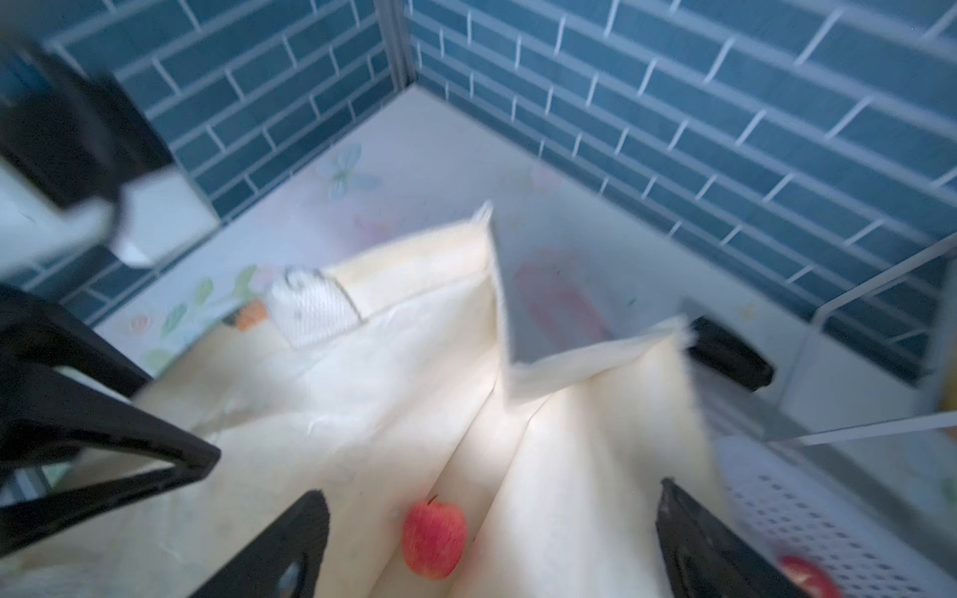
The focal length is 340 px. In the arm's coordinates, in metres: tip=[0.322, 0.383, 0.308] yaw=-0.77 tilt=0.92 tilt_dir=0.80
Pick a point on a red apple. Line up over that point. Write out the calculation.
Red apple: at (433, 530)
Going straight down, the gripper lands at: (483, 492)
Offset right in the image ≈ -0.043 m
Offset up in the image ≈ -0.026 m
Image right, in the arm's axes = (cos(yaw), sin(yaw)) = (cos(-0.77), sin(-0.77)) = (0.718, -0.696)
Image up, in the arm's axes = (-sin(yaw), cos(yaw)) = (0.696, 0.718)
Move = offset right × image right + offset up × image up = -0.043 × (0.718, -0.696) + (-0.026) × (0.696, 0.718) = (-0.049, 0.011) m
Goal = tip + move = (0.322, 0.383) + (-0.049, 0.011) = (0.273, 0.394) m
Length of the move = √((-0.049)² + 0.011²) = 0.050 m
Lined up to begin with (within 0.02 m)? 0.050 ≥ 0.02, so no
